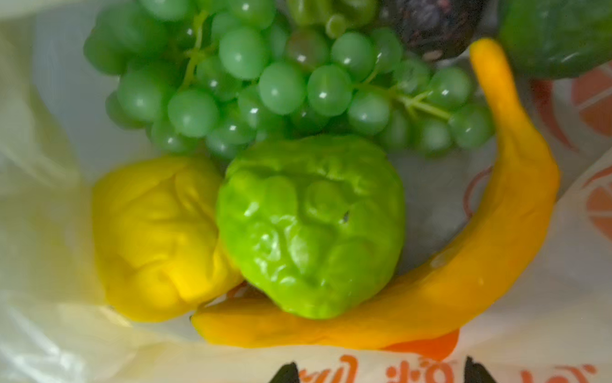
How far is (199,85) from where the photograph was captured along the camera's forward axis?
0.141 meters

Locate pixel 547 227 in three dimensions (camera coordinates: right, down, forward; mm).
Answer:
(93, 13, 101)

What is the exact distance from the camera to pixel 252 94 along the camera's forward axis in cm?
13.3

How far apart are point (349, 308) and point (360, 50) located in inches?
3.67

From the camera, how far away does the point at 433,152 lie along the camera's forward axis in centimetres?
13.0

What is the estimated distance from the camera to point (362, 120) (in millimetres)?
123

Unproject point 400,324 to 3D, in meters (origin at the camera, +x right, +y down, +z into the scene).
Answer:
(0.038, 0.049, 0.115)

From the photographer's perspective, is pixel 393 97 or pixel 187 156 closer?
pixel 393 97

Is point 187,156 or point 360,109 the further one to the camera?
point 187,156

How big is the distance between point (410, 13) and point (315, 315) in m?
0.107

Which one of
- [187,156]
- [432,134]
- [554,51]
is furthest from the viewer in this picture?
[187,156]

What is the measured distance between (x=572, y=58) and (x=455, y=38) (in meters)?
0.041

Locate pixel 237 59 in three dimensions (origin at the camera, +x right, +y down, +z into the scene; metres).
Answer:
(-0.024, -0.047, 0.129)

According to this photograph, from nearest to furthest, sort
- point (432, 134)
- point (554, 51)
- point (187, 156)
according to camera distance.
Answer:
point (554, 51)
point (432, 134)
point (187, 156)

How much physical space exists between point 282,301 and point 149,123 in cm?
9.3

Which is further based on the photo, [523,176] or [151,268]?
[151,268]

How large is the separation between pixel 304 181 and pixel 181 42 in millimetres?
85

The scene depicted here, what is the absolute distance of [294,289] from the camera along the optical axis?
0.103 metres

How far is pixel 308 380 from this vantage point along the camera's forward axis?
12.9cm

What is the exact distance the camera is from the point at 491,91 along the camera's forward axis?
0.105 m

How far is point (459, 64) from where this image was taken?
12.1cm

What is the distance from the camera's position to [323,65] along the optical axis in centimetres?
12.5
